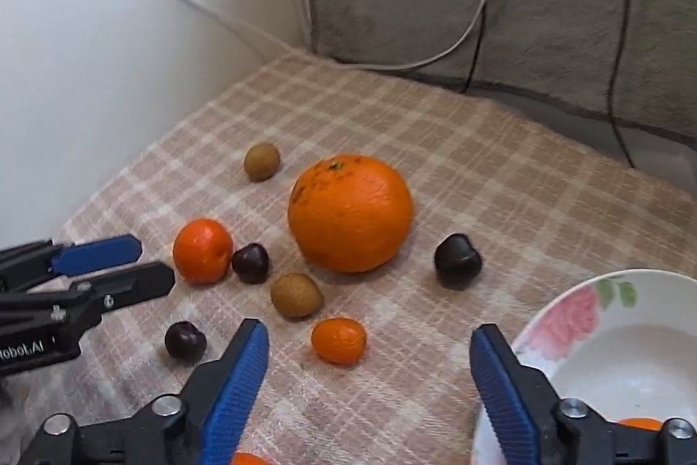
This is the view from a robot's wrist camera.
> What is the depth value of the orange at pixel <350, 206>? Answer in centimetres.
20.4 cm
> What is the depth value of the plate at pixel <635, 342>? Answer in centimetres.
16.2 cm
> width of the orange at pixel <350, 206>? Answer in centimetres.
6.9 cm
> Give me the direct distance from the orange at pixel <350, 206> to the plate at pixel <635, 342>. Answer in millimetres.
167 mm
